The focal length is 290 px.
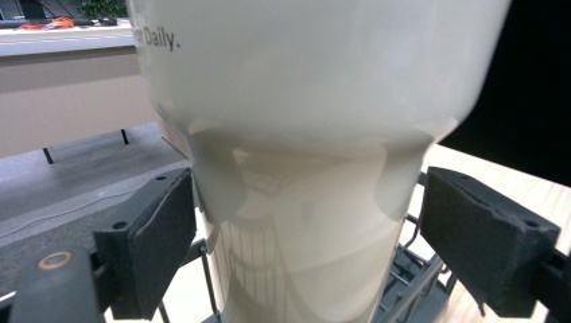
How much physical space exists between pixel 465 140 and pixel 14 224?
1704 millimetres

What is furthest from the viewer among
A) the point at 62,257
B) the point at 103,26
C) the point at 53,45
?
the point at 103,26

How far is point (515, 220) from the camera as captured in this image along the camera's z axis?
6.4cm

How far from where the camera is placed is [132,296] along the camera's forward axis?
2.61 inches

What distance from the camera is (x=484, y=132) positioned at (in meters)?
0.62

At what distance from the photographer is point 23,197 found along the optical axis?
140.1 cm

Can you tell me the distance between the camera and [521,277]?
0.213ft

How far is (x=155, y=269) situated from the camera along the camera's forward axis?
0.241 feet

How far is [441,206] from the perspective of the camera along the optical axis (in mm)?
86

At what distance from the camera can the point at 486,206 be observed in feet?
0.23

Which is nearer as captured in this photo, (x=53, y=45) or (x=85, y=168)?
(x=53, y=45)

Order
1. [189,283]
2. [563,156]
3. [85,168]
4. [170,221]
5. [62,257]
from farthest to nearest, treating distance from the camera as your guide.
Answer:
1. [85,168]
2. [563,156]
3. [189,283]
4. [170,221]
5. [62,257]

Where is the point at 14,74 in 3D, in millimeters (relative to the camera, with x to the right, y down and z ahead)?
(-946, -303, 1015)

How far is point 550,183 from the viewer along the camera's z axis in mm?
394

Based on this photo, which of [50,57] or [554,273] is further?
[50,57]

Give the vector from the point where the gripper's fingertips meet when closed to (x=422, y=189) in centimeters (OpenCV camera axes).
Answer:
(17.6, 3.1, 28.0)

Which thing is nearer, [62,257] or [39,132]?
[62,257]

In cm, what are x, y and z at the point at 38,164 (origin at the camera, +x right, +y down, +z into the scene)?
(-141.8, 2.3, 166.7)

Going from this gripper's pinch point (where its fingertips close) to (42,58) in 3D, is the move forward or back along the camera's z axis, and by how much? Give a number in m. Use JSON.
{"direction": "forward", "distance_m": 0.932}

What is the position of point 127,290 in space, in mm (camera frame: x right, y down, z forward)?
(-36, 29, 66)

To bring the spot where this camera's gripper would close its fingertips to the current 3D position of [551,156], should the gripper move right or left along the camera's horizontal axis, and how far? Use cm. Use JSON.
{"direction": "right", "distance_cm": 47.5}

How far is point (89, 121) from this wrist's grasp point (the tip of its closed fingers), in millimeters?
1409

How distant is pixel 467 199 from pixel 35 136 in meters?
1.47

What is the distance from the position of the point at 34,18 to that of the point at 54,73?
42.0 centimetres

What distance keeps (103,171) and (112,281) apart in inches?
72.26

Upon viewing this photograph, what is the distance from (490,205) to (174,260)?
85 millimetres
